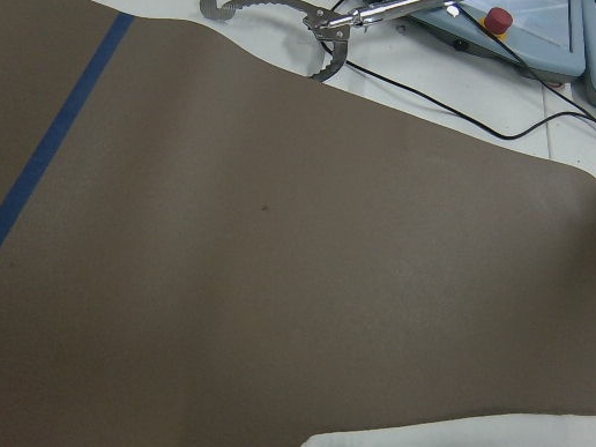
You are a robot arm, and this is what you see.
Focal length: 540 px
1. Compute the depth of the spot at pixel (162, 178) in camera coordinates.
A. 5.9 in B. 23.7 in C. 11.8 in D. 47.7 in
C. 11.8 in
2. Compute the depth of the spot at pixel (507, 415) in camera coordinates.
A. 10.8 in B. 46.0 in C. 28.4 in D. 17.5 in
A. 10.8 in
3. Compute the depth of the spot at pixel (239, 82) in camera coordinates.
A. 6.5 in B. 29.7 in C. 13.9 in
C. 13.9 in
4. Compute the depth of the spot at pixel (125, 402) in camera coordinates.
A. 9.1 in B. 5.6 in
A. 9.1 in
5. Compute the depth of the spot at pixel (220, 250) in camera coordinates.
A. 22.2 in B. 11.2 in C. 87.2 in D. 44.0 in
B. 11.2 in
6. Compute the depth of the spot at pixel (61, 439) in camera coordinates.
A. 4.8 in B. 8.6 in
B. 8.6 in
